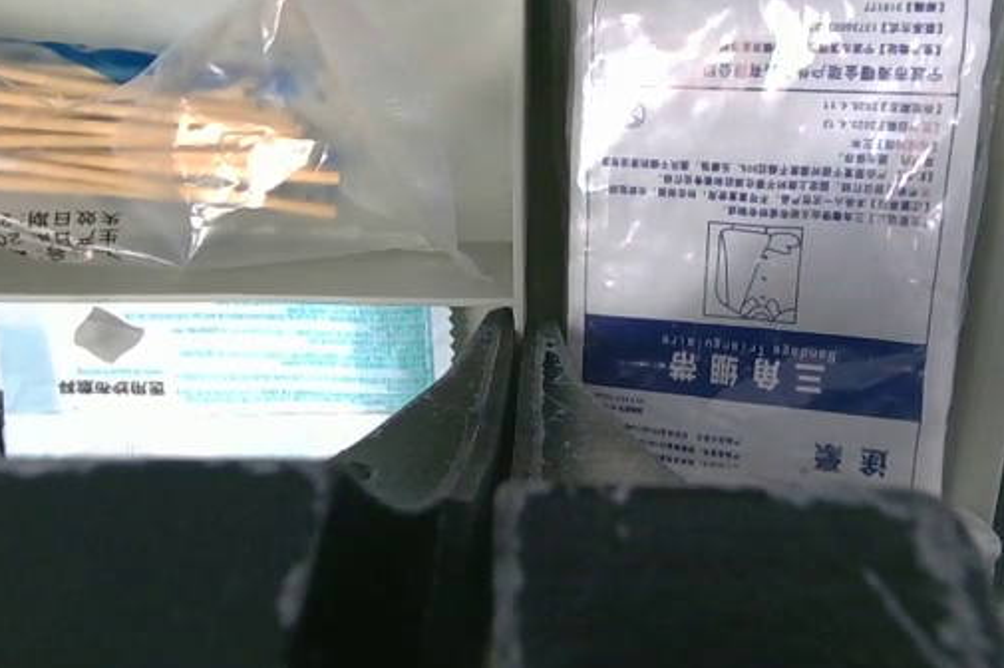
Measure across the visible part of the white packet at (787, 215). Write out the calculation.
Actual size ≈ 6.5 cm
Opposite edges: (571, 205), (972, 225)
Apparent size = √((972 - 571)² + (225 - 205)²) = 401 px
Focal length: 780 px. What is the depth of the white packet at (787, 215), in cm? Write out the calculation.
Depth = focal length × actual size / apparent size = 780 × 6.5 / 401 = 12.6 cm
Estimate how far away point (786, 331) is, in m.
0.131
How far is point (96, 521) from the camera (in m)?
0.033
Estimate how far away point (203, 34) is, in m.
0.159
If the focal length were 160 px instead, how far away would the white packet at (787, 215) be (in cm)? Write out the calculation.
Depth = focal length × actual size / apparent size = 160 × 6.5 / 401 = 2.6 cm
